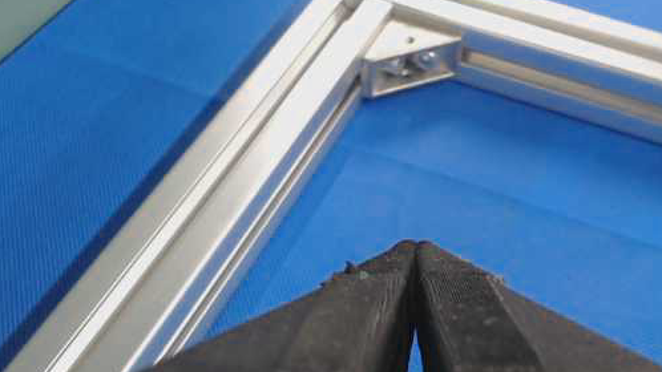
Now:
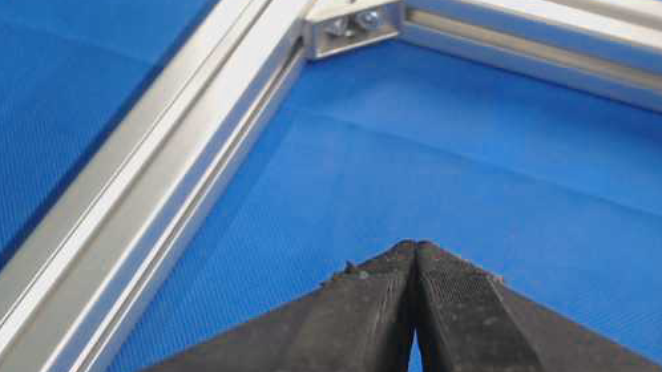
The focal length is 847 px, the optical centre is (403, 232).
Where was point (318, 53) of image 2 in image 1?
[374, 92]
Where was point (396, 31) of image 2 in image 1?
[452, 71]
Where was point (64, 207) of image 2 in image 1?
[125, 239]
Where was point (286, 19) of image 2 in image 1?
[345, 57]
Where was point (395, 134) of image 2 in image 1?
[449, 175]
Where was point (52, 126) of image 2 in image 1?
[112, 156]
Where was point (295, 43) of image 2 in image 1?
[353, 81]
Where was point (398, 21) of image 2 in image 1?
[454, 62]
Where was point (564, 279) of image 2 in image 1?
[617, 328]
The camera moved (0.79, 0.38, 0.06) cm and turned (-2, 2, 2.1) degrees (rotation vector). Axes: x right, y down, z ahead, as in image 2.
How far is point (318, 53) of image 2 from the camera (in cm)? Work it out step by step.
In image 1: (374, 92)
Lens distortion: small
Corrected for the turn = (374, 92) rotated by (2, -2, -2.1) degrees = (338, 63)
Disparity in x = 338 - 318 = 20 px
Pixels from centre = 338 - 403 = -65 px
Depth = (focal length × move right - pixels from centre × move ahead) / disparity = (847 × 0.79 - (-65) × 0.06) / 20 = (669.13 - (-3.9)) / 20 = 673.03 / 20 = 33.7 cm
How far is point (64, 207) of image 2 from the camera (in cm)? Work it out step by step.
In image 1: (125, 239)
Lens distortion: small
Corrected for the turn = (125, 239) rotated by (2, -2, -2.1) degrees = (92, 220)
Disparity in x = 92 - 64 = 28 px
Pixels from centre = 92 - 403 = -311 px
Depth = (focal length × move right - pixels from centre × move ahead) / disparity = (847 × 0.79 - (-311) × 0.06) / 28 = (669.13 - (-18.66)) / 28 = 687.79 / 28 = 24.6 cm
